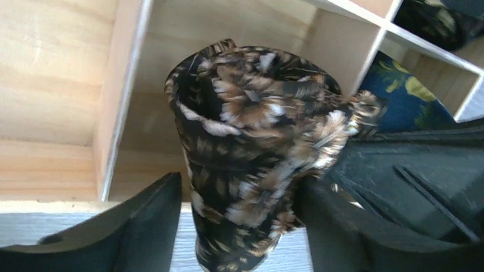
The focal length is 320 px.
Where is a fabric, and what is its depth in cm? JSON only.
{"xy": [266, 120], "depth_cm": 10.2}
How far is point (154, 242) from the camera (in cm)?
10.2
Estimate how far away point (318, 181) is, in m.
0.125
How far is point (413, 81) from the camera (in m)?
0.169
